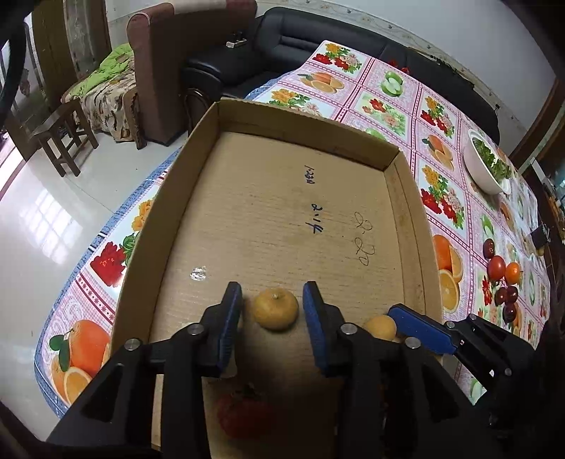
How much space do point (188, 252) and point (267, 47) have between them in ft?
4.797

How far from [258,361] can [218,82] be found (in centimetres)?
116.7

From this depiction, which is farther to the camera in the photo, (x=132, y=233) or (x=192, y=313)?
(x=132, y=233)

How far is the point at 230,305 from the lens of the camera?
9.8 cm

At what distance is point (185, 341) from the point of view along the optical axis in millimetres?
70

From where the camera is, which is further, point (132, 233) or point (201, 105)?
point (201, 105)

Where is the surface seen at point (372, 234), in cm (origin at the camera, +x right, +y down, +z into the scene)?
(8.9, 0.3, 17.7)

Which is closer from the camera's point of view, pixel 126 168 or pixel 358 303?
pixel 358 303

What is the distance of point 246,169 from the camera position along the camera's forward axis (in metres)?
0.187

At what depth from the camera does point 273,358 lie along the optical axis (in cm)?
12.0

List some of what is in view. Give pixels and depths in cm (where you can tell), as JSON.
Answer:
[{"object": "brown armchair", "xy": [169, 53]}, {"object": "yellow-orange citrus fruit", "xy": [276, 309], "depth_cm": 12.1}, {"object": "black sofa", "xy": [318, 32]}, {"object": "red fruit", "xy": [244, 412]}, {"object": "shallow cardboard box", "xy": [409, 212], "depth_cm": 17.6}, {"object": "wooden stool", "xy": [54, 120]}]

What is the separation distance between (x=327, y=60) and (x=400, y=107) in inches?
6.85

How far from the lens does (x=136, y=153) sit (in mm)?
1196

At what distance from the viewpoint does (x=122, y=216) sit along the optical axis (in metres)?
0.156

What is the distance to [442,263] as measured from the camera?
181 millimetres

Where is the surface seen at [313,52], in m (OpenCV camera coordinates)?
(0.252, -1.092, 0.973)

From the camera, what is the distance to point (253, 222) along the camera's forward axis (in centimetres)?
16.4
